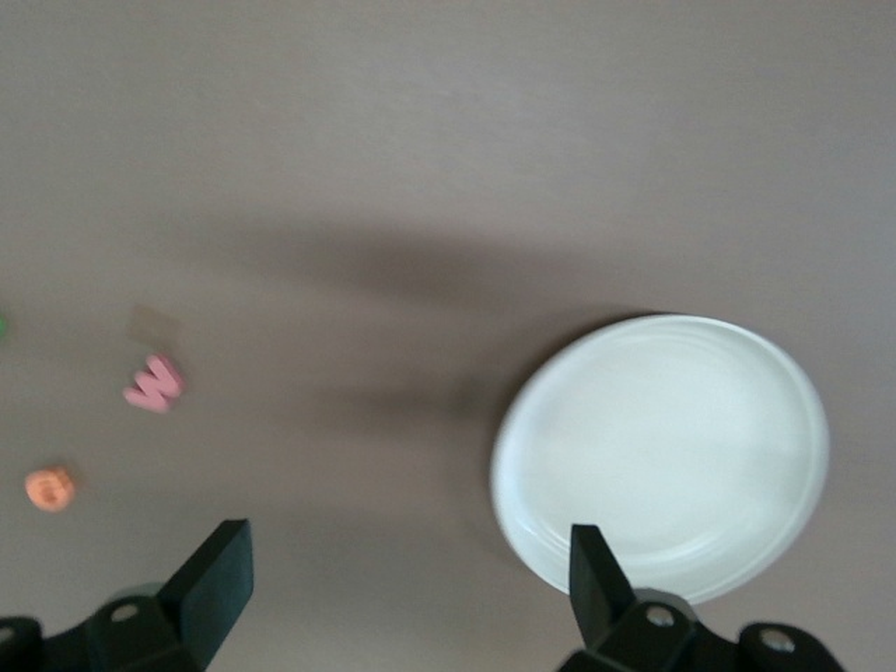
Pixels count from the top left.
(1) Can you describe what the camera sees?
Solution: A round dish sits on a plain greyish surface, with soft shadows falling beside it. Some small colourful objects lie off to the left, one of them cut off by the edge of the photo. Two dark gripper fingers reach in from the bottom.
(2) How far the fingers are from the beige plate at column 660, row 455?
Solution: Distance is 231 millimeters.
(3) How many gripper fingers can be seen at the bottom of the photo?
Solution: There are two gripper fingers.
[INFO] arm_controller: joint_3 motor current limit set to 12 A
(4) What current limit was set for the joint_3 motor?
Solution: 12 A
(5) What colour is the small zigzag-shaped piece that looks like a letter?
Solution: It is pink.
